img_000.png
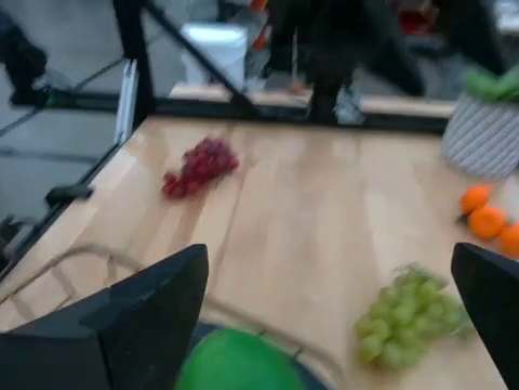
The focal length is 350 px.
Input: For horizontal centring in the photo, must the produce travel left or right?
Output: left
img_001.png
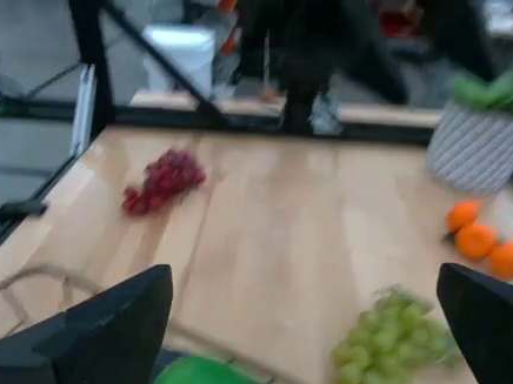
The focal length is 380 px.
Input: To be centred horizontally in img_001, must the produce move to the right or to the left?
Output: left
